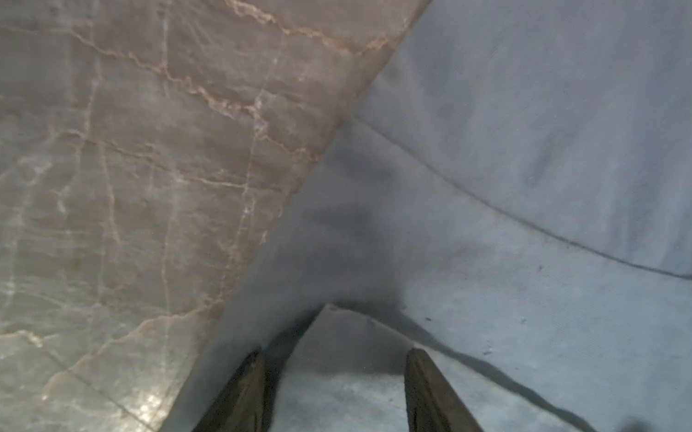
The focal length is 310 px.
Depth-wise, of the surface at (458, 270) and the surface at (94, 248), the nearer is the surface at (94, 248).
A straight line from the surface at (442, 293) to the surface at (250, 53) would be 0.10 m long.
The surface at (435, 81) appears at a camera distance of 0.10 m.
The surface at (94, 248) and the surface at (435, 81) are 0.11 m apart.
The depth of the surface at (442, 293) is 0.11 m.
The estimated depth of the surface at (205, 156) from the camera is 0.09 m.
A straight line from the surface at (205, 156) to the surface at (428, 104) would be 0.07 m long.
